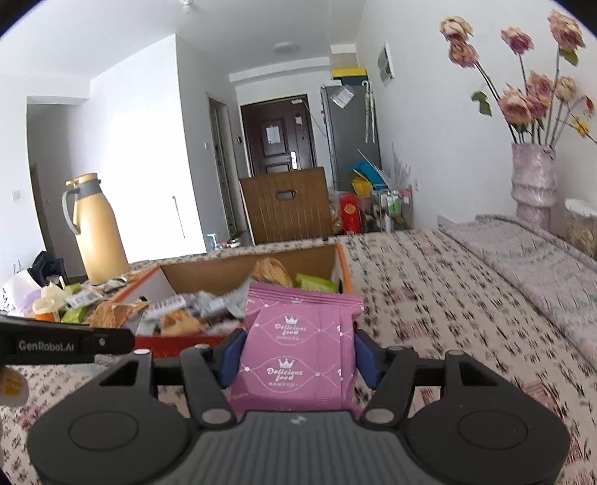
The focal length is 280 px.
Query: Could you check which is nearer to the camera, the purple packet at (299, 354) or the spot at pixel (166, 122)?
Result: The purple packet at (299, 354).
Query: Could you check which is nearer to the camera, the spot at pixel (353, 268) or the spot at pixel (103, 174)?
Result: The spot at pixel (353, 268).
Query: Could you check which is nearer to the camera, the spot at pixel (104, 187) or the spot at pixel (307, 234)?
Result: The spot at pixel (307, 234).
